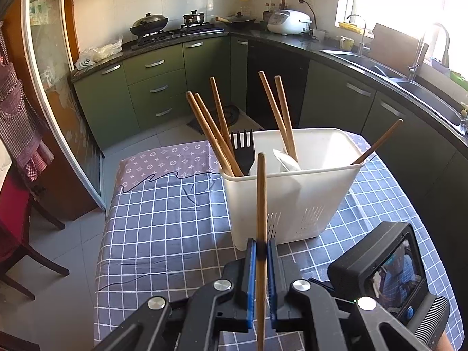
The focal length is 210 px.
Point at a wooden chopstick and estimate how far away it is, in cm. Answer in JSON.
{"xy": [261, 209], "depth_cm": 11.6}
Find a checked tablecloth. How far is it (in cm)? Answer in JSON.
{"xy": [160, 229], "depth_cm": 30.6}
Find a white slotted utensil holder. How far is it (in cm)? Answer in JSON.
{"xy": [289, 189], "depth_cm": 19.2}
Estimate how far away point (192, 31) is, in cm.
126.8
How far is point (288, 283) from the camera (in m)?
0.083
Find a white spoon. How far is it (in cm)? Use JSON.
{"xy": [287, 165], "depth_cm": 18.5}
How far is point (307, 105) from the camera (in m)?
1.087
